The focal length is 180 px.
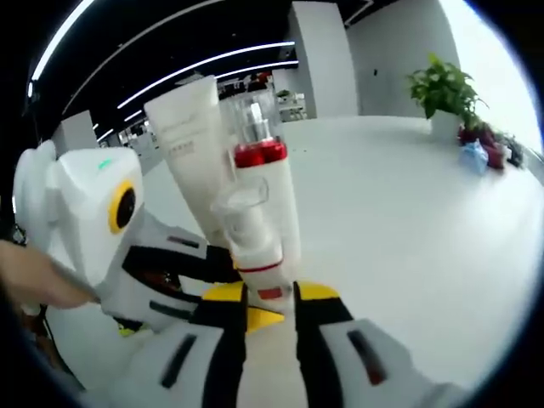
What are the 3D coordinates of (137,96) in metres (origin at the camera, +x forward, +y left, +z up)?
(3.295, 3.767, 3.013)

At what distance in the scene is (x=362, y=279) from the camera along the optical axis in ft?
0.482

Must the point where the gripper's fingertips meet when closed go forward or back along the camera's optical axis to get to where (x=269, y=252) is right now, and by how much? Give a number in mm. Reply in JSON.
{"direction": "back", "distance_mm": 35}

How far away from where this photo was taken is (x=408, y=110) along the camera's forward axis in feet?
5.524

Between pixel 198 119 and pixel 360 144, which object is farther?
pixel 360 144

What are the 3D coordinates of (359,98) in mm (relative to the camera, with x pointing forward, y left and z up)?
(2367, -1508, 1775)

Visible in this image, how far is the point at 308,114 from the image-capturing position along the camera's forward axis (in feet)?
8.583

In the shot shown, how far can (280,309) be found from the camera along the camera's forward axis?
12.9cm

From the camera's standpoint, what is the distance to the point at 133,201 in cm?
7.2

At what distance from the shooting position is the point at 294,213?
142 millimetres

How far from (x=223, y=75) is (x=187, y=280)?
18.616 feet

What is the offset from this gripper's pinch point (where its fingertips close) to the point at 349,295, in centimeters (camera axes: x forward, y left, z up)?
(0.9, -6.2, -3.0)

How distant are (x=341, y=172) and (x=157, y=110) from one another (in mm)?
327

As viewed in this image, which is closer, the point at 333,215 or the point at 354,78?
the point at 333,215

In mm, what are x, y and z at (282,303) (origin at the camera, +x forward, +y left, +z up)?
(121, -10, -77)

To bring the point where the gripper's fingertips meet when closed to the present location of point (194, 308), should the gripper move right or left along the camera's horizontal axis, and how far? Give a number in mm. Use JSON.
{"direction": "left", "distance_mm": 59}

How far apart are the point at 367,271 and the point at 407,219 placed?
4.28 inches

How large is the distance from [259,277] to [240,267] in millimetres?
13

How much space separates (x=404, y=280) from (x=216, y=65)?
5.836m

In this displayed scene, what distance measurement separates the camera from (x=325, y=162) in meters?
0.385

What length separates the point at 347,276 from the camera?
0.155 meters

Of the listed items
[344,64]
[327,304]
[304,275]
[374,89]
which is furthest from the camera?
[374,89]

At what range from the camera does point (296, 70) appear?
436.9cm

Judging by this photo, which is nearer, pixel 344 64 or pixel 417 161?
pixel 417 161

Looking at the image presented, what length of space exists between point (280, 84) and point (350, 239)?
5780 mm

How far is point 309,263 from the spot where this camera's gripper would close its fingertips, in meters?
0.061

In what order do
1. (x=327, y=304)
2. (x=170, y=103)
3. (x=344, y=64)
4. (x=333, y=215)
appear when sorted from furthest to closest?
(x=344, y=64) > (x=333, y=215) > (x=170, y=103) > (x=327, y=304)
